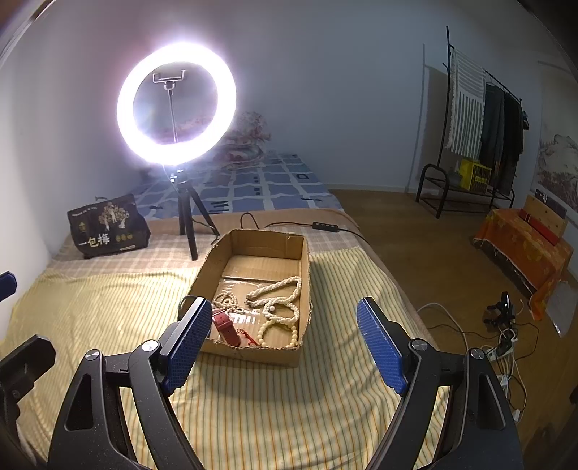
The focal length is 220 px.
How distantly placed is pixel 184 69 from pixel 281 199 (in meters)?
0.571

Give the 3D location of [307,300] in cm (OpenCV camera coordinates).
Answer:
(3.3, 8.5, 30.4)

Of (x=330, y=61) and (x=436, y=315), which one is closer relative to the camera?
(x=436, y=315)

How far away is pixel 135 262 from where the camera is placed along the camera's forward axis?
0.448 meters

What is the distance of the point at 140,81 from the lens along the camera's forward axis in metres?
0.284

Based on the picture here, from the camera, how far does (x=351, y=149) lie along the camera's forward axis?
166.8 centimetres

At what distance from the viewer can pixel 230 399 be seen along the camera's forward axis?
0.225m

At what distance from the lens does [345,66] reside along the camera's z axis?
50.03 inches

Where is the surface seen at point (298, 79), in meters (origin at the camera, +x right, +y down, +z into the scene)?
(0.103, -1.181, 1.319)

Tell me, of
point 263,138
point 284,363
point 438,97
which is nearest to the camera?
point 284,363

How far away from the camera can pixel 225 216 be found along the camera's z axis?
2.114 feet

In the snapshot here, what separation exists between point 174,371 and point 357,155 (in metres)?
1.925

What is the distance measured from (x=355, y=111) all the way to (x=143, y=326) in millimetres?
1852

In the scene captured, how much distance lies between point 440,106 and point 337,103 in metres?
1.087

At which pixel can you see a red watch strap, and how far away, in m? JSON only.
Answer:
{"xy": [225, 325], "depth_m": 0.260}

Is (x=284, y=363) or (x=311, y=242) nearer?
(x=284, y=363)

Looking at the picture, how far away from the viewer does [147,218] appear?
25.97 inches

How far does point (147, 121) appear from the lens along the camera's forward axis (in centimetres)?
34.4
